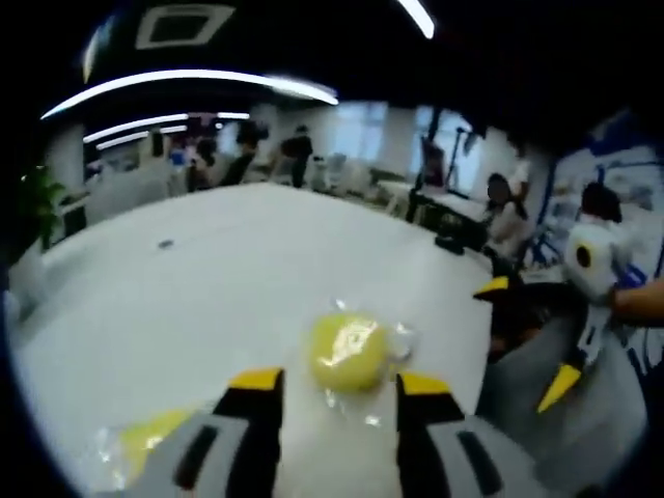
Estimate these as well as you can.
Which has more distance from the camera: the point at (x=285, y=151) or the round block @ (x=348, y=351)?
The point at (x=285, y=151).
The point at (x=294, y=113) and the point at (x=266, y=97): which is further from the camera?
The point at (x=294, y=113).
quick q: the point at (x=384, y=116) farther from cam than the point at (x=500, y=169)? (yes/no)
Yes.
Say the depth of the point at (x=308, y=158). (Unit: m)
3.16 metres.
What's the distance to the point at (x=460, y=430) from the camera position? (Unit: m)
0.05 metres.
